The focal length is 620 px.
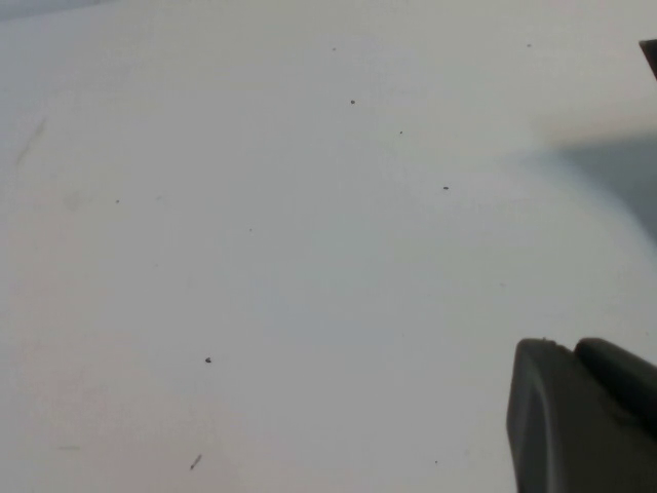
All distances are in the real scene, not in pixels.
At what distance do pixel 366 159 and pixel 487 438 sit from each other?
0.20m

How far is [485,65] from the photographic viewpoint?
0.45 m

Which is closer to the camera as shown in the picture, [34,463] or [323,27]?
[34,463]

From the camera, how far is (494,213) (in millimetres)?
333

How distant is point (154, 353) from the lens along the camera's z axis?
28.9cm

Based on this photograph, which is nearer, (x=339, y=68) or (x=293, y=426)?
(x=293, y=426)

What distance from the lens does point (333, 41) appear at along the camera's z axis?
501 mm

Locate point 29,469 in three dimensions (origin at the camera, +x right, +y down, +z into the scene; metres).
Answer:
(-0.119, 0.085, 0.254)

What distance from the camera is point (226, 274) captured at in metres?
0.32

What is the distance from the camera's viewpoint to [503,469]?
0.758ft

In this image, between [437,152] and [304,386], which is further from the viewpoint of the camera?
[437,152]

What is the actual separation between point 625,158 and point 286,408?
0.24m

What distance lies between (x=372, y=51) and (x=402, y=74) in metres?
0.04

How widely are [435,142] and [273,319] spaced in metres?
0.16

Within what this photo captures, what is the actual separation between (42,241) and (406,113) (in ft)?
0.78

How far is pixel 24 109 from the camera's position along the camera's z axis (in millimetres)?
470

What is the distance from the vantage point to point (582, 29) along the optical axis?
474mm

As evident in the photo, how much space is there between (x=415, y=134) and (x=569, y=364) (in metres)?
0.31

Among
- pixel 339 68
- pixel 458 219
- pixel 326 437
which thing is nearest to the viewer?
pixel 326 437

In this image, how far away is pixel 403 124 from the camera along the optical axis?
0.40m

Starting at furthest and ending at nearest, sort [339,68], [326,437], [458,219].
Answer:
[339,68] > [458,219] > [326,437]

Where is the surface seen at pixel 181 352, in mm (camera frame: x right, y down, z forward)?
(-66, 43, 288)

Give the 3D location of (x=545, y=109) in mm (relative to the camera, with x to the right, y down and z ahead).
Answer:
(140, -96, 399)
